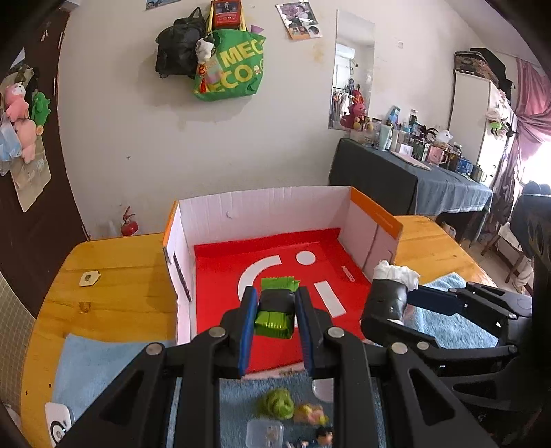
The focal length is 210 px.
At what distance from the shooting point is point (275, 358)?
206mm

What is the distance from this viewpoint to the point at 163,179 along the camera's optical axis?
3.594 feet

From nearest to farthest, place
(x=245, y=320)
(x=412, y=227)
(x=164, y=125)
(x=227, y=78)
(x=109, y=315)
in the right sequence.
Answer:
(x=245, y=320) → (x=109, y=315) → (x=412, y=227) → (x=227, y=78) → (x=164, y=125)

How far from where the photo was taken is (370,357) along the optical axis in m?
0.067

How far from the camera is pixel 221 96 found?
0.843 meters

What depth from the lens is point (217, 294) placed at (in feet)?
0.912

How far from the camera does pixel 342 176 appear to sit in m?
1.239

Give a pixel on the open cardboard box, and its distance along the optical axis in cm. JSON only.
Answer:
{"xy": [375, 215], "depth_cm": 27.8}

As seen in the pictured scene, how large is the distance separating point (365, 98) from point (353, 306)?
1370 millimetres

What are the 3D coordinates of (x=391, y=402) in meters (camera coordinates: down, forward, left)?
(0.056, 0.048, -0.040)

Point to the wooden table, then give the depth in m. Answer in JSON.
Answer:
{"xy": [121, 276], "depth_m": 0.293}

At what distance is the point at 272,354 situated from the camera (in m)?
0.210

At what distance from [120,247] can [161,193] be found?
3.042ft

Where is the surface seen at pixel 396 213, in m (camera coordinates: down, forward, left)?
(-0.116, 0.849, -0.549)

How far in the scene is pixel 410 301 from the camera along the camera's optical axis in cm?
14.6

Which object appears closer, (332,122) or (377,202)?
(377,202)

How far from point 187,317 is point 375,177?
1034 millimetres

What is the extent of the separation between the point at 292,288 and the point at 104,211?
1.521 meters

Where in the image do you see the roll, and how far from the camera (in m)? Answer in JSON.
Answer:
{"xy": [387, 300], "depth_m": 0.126}

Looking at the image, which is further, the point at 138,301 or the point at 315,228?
the point at 315,228
